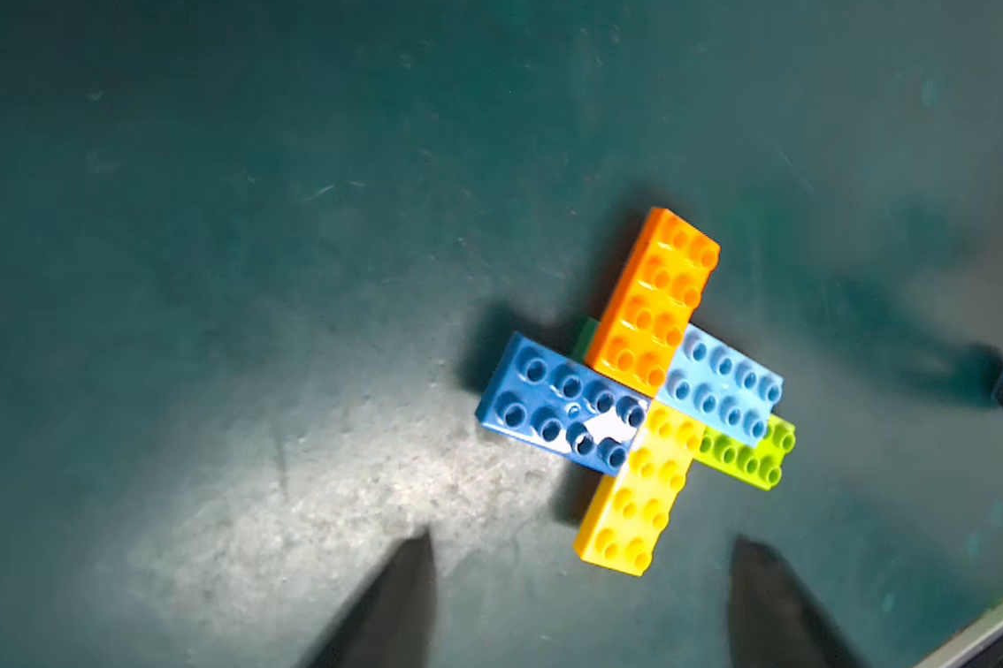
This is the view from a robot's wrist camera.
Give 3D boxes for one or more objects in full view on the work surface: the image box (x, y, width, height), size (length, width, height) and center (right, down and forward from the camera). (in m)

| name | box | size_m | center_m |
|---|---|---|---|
| green toy brick | [695, 415, 100, 75] | [0.055, 0.032, 0.016] | [0.109, 0.050, 0.273] |

